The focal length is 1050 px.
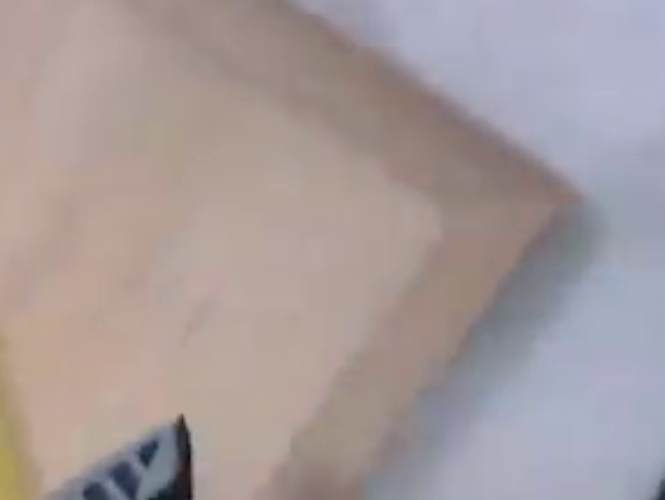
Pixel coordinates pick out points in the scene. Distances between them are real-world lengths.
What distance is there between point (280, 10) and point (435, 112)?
0.023 metres

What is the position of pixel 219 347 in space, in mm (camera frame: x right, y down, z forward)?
(-15, 13, 139)

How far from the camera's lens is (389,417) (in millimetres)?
136

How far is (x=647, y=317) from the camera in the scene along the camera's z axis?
126 mm

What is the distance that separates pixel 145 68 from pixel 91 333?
3.7 cm

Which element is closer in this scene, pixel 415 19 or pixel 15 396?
pixel 415 19

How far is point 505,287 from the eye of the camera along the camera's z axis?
129 mm

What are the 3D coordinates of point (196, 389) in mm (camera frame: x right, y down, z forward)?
(-18, 19, 141)

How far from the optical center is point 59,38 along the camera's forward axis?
137 mm

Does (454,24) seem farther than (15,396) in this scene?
No

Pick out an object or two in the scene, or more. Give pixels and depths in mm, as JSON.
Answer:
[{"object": "square wooden tray", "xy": [184, 161], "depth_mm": 136}]

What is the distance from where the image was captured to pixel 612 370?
12.8 cm

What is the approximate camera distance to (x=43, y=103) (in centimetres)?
14.0

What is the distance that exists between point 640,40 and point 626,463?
0.050 metres

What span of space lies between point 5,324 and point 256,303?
0.125 ft

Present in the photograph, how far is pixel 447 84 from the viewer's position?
0.126 metres

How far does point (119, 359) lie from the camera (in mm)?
143
